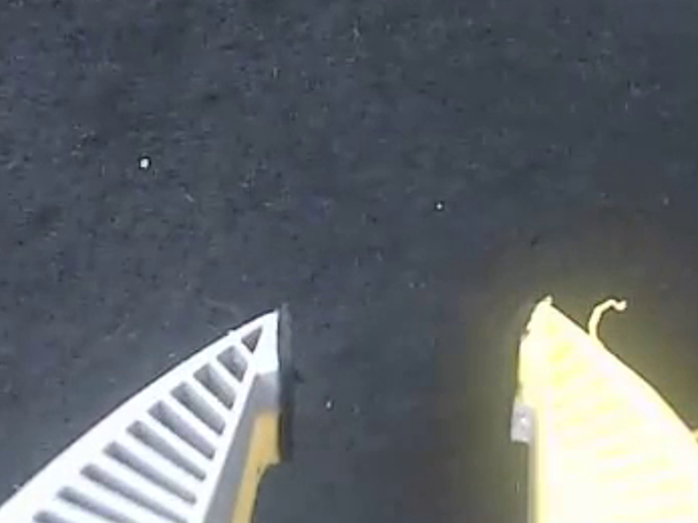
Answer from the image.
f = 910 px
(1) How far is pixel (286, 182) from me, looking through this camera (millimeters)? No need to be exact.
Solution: 194mm.
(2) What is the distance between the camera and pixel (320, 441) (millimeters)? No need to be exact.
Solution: 178mm.
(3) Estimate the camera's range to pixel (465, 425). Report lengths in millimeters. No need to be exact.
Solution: 181mm.
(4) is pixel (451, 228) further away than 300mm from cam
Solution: No.
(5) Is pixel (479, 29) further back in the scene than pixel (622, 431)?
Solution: Yes.
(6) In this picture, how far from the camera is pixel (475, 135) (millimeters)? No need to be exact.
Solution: 202mm.
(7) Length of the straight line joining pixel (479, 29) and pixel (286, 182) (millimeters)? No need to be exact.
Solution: 60mm.
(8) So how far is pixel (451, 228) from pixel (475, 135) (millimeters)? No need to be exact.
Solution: 23mm.
